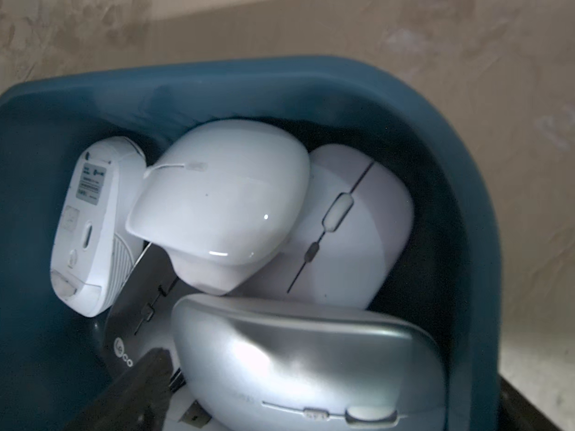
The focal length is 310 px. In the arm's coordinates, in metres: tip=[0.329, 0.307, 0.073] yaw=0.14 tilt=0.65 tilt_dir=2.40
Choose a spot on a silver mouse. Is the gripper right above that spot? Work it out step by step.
Silver mouse: at (313, 374)
Where the gripper would land: (311, 370)
Gap right in the image: about 0.000 m
Gap up in the image: about -0.001 m
Image right, in the arm's axes = (cos(yaw), sin(yaw)) = (cos(0.14), sin(0.14)) = (0.990, 0.140)
Image up, in the arm's axes = (-sin(yaw), cos(yaw)) = (-0.140, 0.990)
Move = gap right * image right + gap up * image up = 0.000 * (0.990, 0.140) + (-0.001) * (-0.140, 0.990) = (0.000, -0.001) m
Goal = tip + move = (0.329, 0.307) + (0.000, -0.001) = (0.329, 0.306) m
Distance to move = sqrt(0.000^2 + (-0.001)^2) = 0.001 m
Lined up (within 0.02 m)? 0.001 < 0.02, so yes
